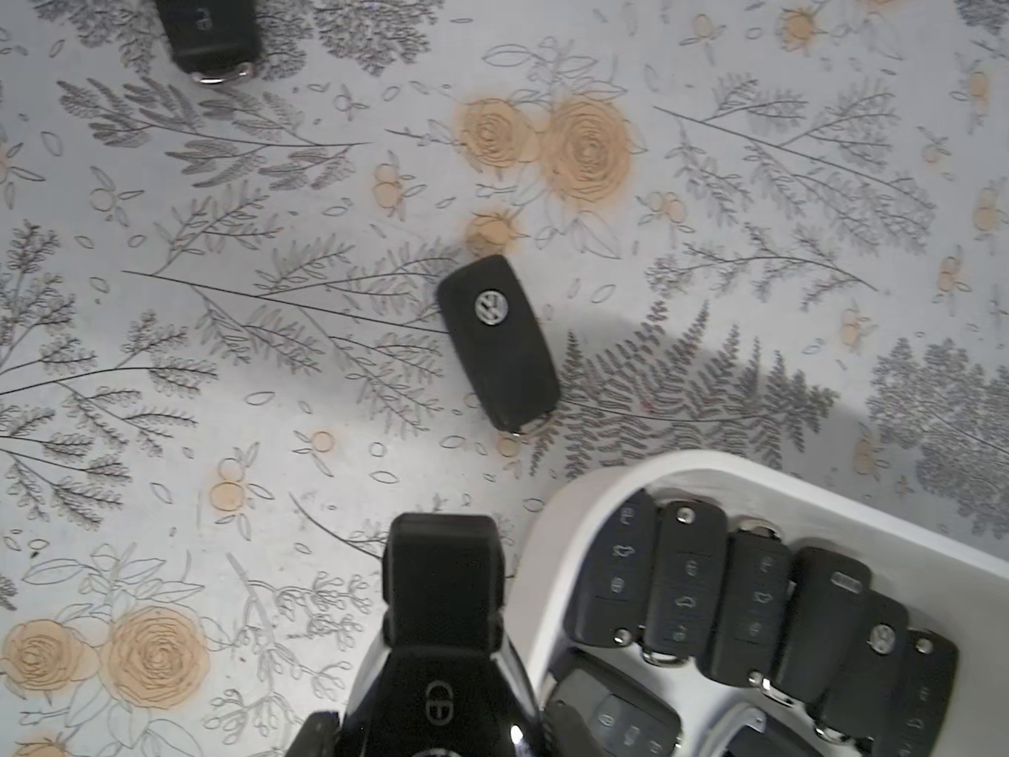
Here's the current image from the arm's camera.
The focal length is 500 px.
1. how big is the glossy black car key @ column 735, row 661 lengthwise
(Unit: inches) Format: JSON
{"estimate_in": 2.7}
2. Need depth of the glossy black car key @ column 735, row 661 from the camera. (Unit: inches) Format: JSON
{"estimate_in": 8.7}
